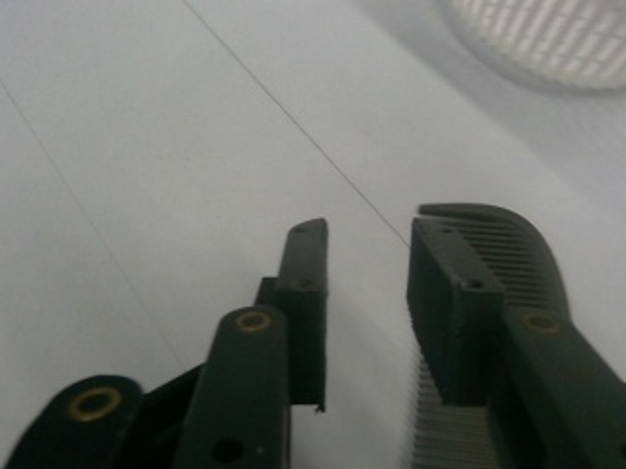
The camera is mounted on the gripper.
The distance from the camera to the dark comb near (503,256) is 15.7 cm.
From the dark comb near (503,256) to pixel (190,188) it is 12.6 cm.
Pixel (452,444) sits 13.7 cm from the camera.
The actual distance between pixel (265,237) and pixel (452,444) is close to 9.8 cm.
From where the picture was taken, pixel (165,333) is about 15.7 cm away.
